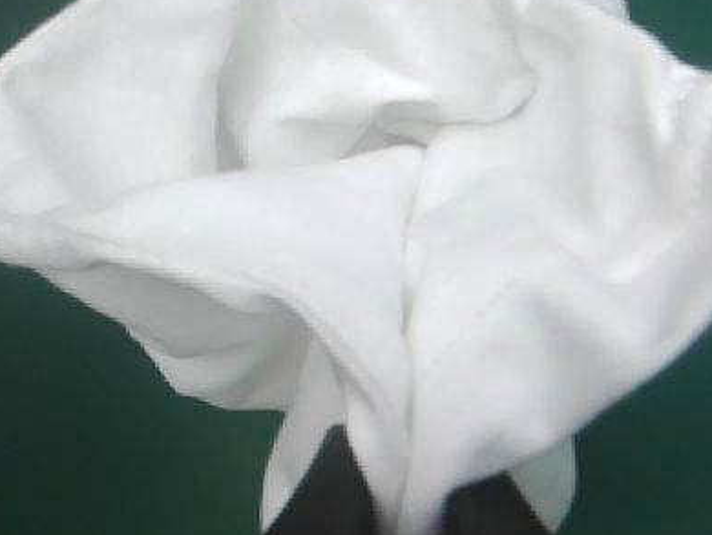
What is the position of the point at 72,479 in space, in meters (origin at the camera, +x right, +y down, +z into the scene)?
(-0.135, 0.101, 0.440)

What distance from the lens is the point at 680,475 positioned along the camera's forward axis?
30.7cm

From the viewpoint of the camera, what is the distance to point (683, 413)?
311 mm

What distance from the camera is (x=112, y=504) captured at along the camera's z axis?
16.69 inches

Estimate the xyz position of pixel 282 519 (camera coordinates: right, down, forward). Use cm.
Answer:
(-0.7, 2.6, 9.3)

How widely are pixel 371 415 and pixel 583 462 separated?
0.236 m

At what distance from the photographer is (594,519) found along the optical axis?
31.8 centimetres

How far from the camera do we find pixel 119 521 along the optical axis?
16.49 inches

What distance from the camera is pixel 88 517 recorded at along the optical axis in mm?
429

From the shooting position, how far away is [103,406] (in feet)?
1.450

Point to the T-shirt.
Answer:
[364,187]

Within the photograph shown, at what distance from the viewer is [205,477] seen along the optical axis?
40.0 centimetres
